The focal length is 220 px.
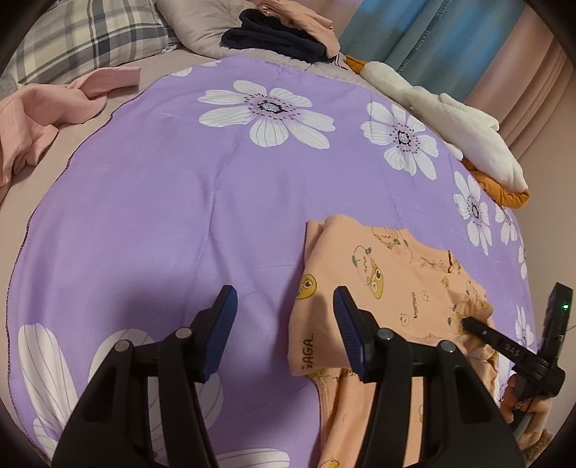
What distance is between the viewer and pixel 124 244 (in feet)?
0.426

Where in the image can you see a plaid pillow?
(83, 36)

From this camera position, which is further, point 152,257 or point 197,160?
point 197,160

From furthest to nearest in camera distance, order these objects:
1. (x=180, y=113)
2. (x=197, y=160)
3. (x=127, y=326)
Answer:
(x=180, y=113) → (x=197, y=160) → (x=127, y=326)

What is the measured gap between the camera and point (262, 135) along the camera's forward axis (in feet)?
0.881

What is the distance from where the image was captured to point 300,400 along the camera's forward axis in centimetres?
11.7

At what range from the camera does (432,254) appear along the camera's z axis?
0.266m

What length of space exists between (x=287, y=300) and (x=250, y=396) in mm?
75

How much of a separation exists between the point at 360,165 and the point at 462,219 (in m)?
0.304

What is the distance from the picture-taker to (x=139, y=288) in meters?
0.120

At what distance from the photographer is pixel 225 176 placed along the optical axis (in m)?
0.203

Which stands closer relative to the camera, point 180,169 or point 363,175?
point 180,169

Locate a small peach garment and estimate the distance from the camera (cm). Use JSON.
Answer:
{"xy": [395, 280], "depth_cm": 19.4}

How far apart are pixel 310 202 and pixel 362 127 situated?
0.304 m

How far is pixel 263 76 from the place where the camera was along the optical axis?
396 mm

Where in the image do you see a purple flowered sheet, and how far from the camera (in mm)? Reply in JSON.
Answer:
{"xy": [180, 180], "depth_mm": 181}

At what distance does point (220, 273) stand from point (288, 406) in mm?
105

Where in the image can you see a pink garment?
(32, 119)

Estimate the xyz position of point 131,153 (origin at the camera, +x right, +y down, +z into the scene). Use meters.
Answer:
(-0.163, -0.085, 0.176)

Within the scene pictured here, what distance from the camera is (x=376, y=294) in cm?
17.0

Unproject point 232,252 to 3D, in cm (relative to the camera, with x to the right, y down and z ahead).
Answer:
(-4.2, 1.3, 16.3)
